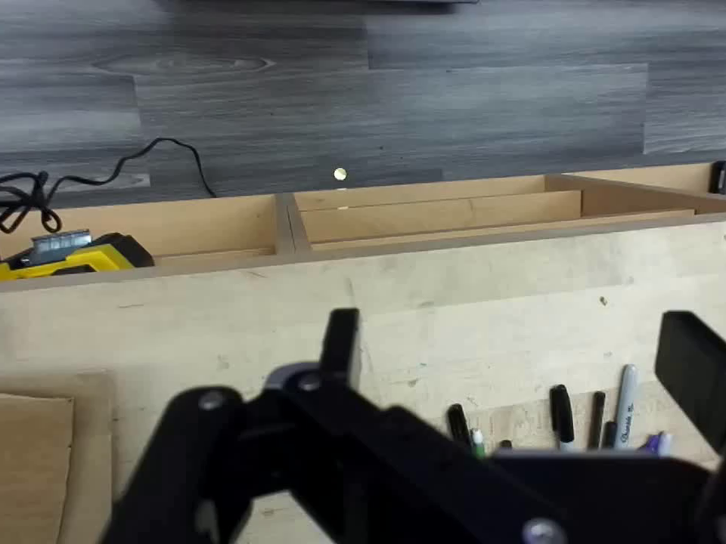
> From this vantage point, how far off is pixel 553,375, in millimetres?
about 449 millimetres
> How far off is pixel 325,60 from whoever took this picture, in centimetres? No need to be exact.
about 126 centimetres
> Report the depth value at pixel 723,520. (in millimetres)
about 68 millimetres
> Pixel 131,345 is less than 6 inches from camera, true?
nope
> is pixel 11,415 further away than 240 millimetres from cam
yep
